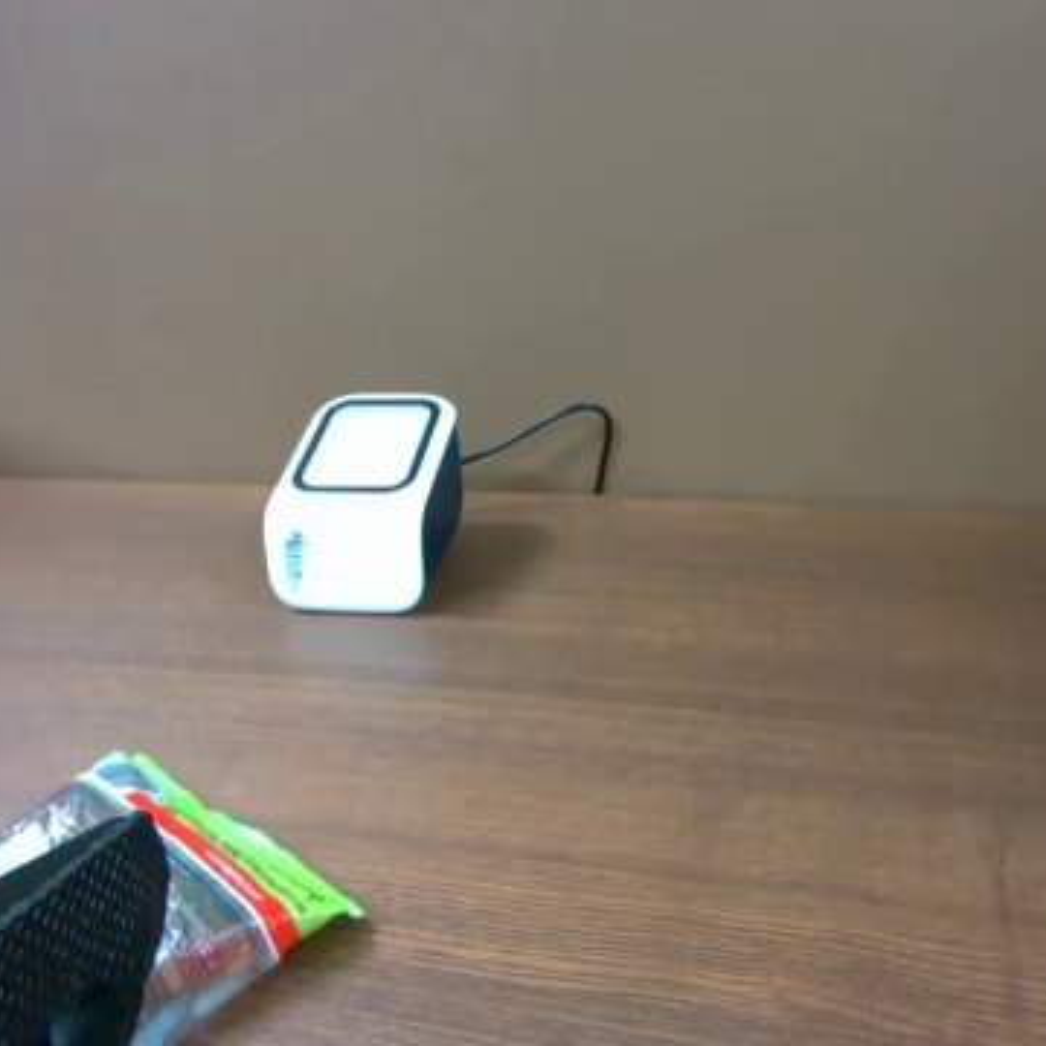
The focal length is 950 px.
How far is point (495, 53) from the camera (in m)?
0.539
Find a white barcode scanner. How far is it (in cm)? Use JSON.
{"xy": [367, 498], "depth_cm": 50.1}
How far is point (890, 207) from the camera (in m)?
0.538
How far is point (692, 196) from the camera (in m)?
0.553
